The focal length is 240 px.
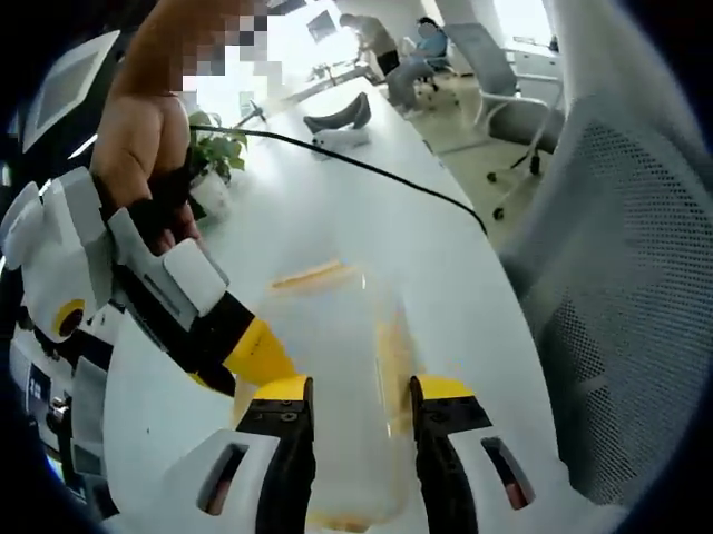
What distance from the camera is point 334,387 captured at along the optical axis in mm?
192

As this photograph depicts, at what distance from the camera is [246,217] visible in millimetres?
459

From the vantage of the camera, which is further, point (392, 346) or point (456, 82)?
point (456, 82)

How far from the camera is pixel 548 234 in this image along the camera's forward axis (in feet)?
0.500

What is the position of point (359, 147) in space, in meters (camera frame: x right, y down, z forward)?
(-0.008, -0.255, 0.457)

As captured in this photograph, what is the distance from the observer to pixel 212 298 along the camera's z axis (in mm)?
88

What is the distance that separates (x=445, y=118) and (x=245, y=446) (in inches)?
104.61

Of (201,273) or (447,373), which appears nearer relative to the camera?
(201,273)

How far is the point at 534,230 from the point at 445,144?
6.200 ft

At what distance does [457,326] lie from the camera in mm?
188

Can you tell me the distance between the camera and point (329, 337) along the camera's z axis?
225 millimetres

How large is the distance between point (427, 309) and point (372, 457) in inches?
5.51

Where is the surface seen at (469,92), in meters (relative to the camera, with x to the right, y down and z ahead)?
(1.433, -2.355, 2.300)

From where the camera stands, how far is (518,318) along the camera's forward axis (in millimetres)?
168

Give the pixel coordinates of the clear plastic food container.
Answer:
(334, 388)

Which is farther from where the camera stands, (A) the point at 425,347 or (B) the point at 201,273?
(A) the point at 425,347

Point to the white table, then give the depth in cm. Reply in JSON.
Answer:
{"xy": [334, 201], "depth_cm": 36.1}

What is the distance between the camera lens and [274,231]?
1.235 ft

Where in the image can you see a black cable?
(368,167)

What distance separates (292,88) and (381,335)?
16.842ft
